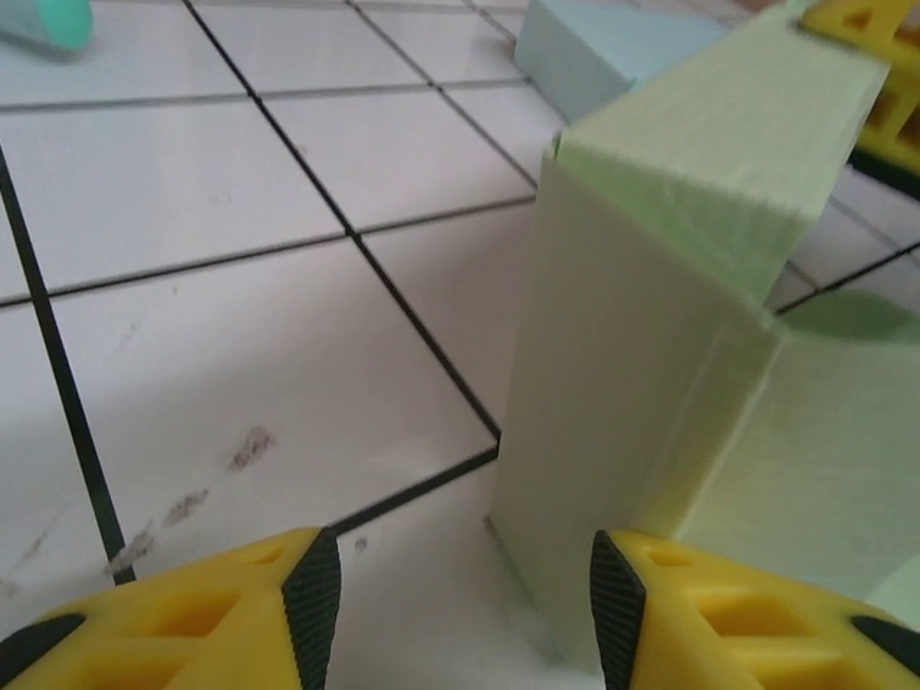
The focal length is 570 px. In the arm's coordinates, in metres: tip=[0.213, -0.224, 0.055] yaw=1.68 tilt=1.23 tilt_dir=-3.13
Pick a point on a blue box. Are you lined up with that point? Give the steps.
Blue box: at (633, 43)
Going straight down, the gripper lands at: (407, 640)
Gap right in the picture ≈ 0.096 m
Gap up in the picture ≈ 0.296 m
Picture right, in the arm's axes = (cos(yaw), sin(yaw)) = (cos(1.68), sin(1.68)) = (-0.109, 0.994)
Picture up, in the arm's axes = (-sin(yaw), cos(yaw)) = (-0.994, -0.109)
Move = gap right × picture right + gap up × picture up = 0.096 × (-0.109, 0.994) + 0.296 × (-0.994, -0.109) = (-0.305, 0.063) m
Goal = tip + move = (0.213, -0.224) + (-0.305, 0.063) = (-0.092, -0.161) m
Distance to move = √((-0.305)² + 0.063²) = 0.311 m
Lined up (within 0.02 m)? 0.311 ≥ 0.02, so no
